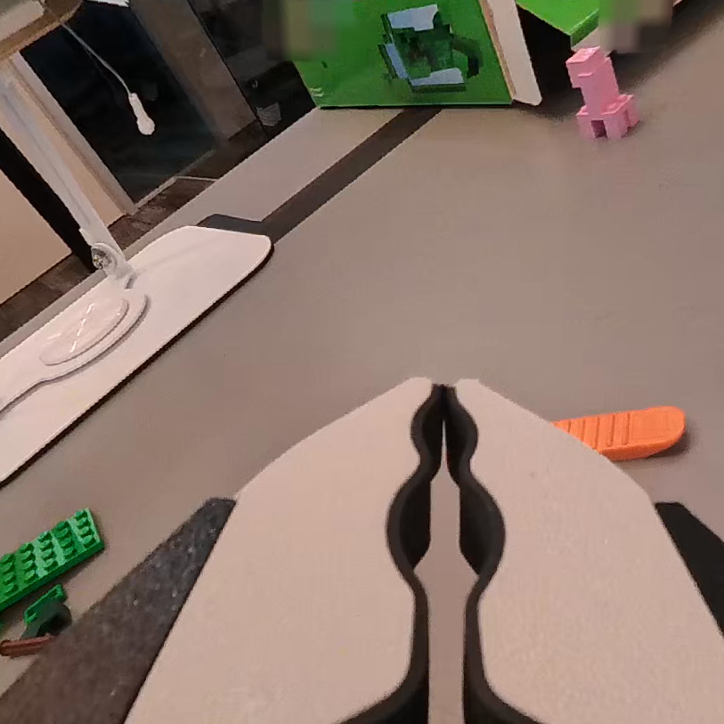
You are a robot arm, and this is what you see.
Find the distance between the spot at pixel (673, 529) and the camera.
[a] 17.5 cm [b] 8.6 cm [c] 35.7 cm
Answer:
[b]
What's the depth to the spot at pixel (671, 630)?
[a] 27.3 cm [b] 7.1 cm [c] 11.1 cm [d] 17.4 cm
Answer:
[b]
Can you tell me whether the spot at pixel (350, 486) or the spot at pixel (148, 297) is closer to the camera?
[a] the spot at pixel (148, 297) [b] the spot at pixel (350, 486)
Answer:
[b]
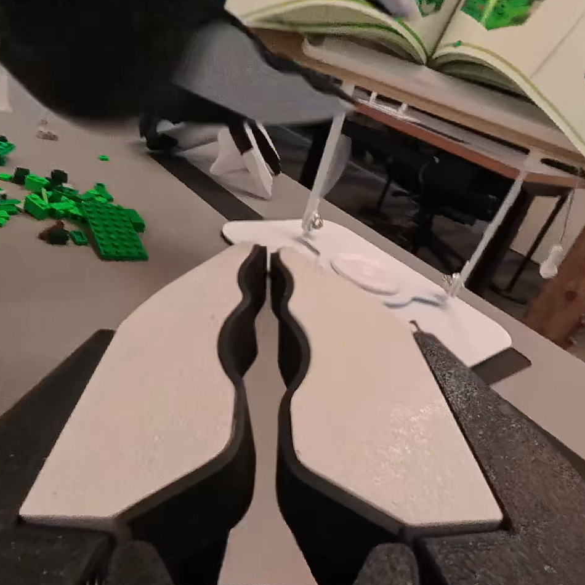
Find the distance between the spot at pixel (77, 260) and the camera.
[a] 8.6 cm [b] 59.4 cm [c] 31.2 cm [d] 16.4 cm
Answer:
[c]
What's the depth to the spot at pixel (32, 235)?
[a] 16.2 cm [b] 32.0 cm
Answer:
[b]
Can you tell me whether the spot at pixel (102, 119) or the spot at pixel (363, 165) is closer to the camera?
[a] the spot at pixel (363, 165) [b] the spot at pixel (102, 119)
Answer:
[b]
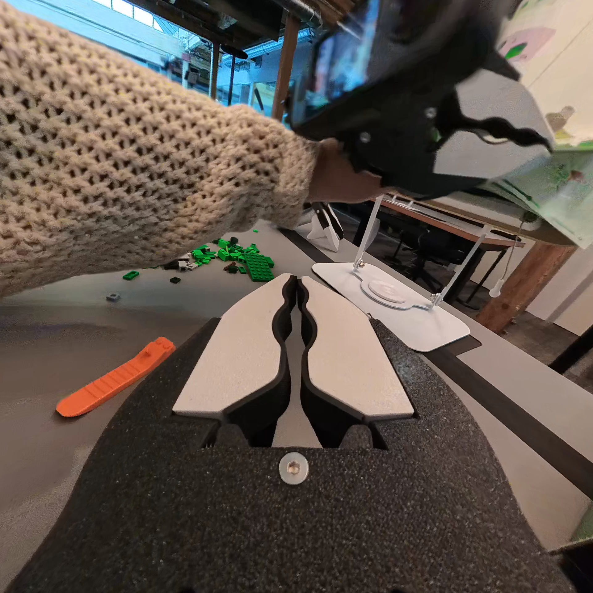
Find the distance between the knitted sleeve @ (128, 154) and the camera.
[a] 14.7 cm [b] 39.6 cm [c] 24.1 cm [d] 9.0 cm
Answer:
[a]
What's the depth to the green plate @ (258, 264)?
[a] 36.4 cm [b] 20.5 cm
Answer:
[a]
Can you tell me whether the orange brick separator @ (112, 381) or the grey table @ (80, 337) is closer to the camera?
[a] the grey table [b] the orange brick separator
Answer:
[b]
